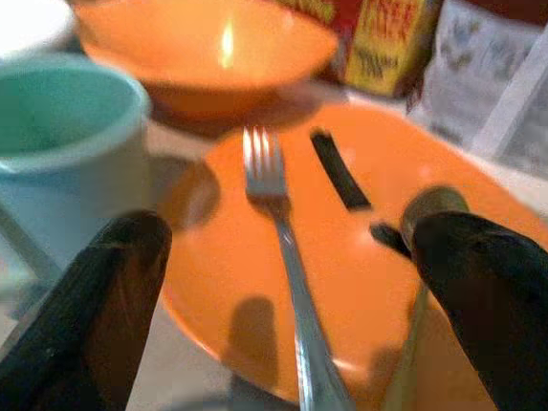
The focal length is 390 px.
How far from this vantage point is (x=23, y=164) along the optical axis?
0.12 meters

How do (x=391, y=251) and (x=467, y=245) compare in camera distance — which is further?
(x=391, y=251)

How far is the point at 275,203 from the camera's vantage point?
0.23 m

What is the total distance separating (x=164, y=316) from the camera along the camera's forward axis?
0.17m

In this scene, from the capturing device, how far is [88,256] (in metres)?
0.07

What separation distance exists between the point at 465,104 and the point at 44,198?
27.5 cm

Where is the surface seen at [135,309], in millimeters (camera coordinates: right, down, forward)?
(-27, 20, 76)

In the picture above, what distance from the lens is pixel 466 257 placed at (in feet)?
0.27

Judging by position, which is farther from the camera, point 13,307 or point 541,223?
point 541,223

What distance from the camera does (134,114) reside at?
0.16 metres

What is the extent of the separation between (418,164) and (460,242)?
204mm

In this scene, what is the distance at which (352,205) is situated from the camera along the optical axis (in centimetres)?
23.9

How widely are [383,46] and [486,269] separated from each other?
28.6cm

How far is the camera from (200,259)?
0.19 meters

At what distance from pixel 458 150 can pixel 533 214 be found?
0.243 ft

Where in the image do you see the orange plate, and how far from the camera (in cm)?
(361,259), 21.0 cm

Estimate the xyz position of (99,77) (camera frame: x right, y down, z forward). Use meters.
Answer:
(-0.080, -0.059, 0.175)

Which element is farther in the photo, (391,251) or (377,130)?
(377,130)
